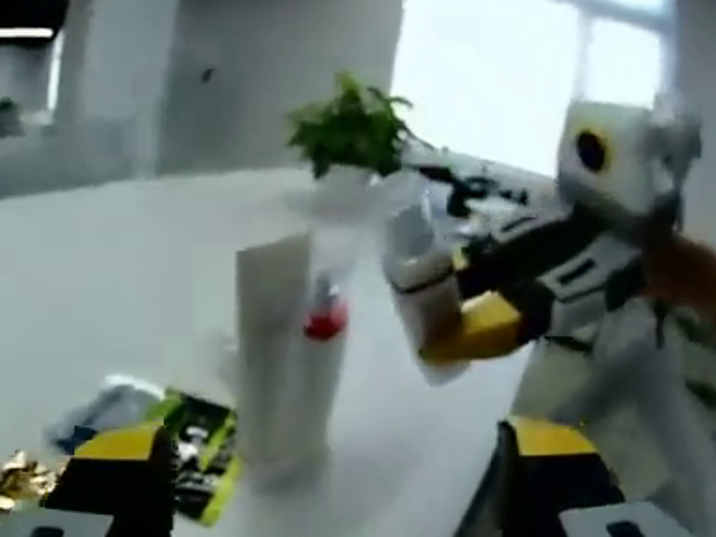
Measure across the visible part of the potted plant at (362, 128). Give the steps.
Actual size ≈ 33.3 cm
Endpoints: (290, 122), (409, 132)
Apparent size = √((409 - 290)² + (132 - 122)²) = 119 px
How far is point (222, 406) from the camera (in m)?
0.33
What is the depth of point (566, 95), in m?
1.81
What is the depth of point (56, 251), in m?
0.57
